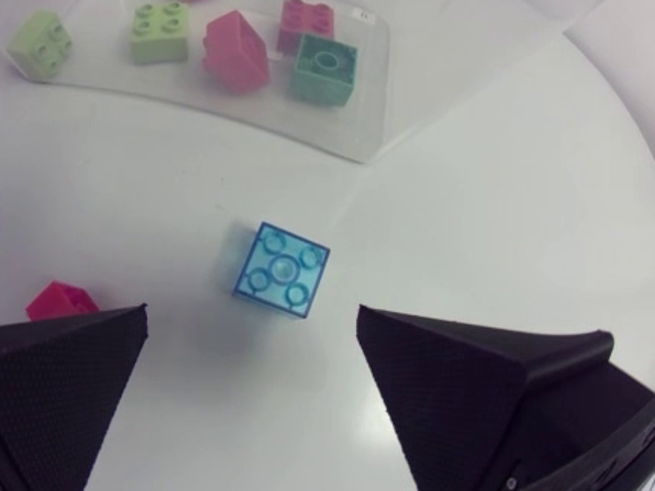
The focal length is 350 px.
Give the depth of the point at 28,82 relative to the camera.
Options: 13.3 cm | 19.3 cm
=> 13.3 cm
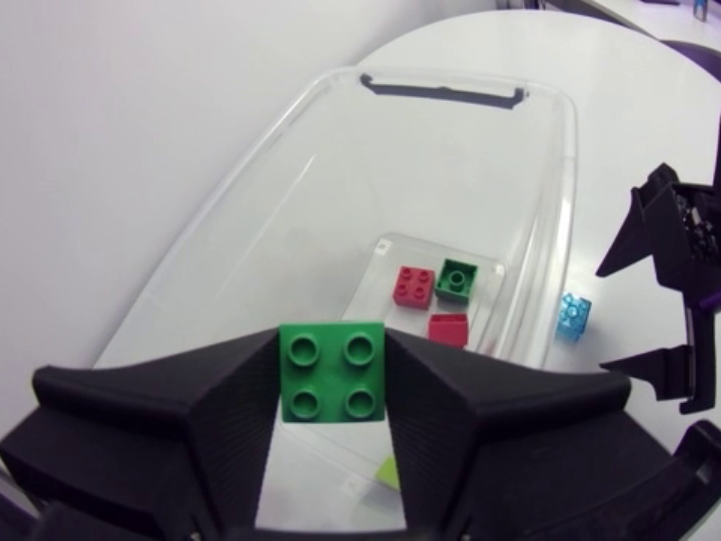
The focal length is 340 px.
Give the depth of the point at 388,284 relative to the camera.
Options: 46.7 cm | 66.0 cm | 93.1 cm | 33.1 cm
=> 33.1 cm
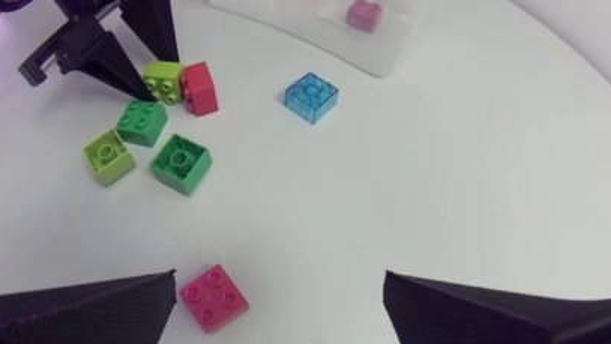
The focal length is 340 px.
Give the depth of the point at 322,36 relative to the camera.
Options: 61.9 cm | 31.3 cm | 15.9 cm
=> 31.3 cm
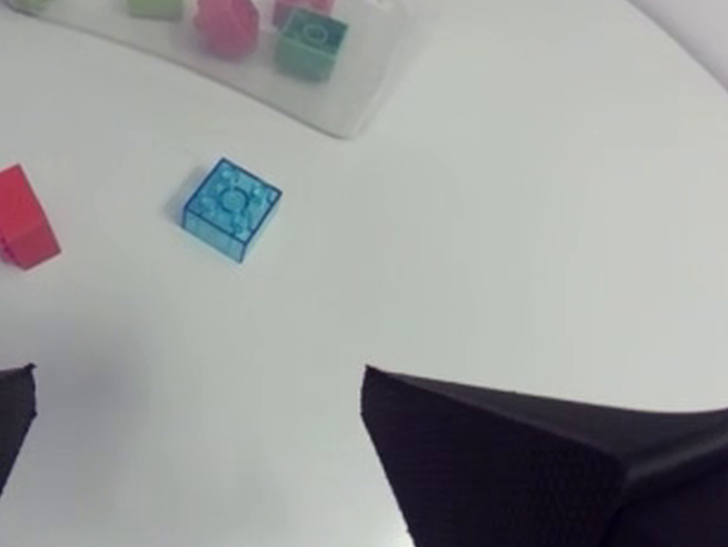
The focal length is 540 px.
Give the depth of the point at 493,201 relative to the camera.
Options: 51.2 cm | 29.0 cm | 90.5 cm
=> 29.0 cm
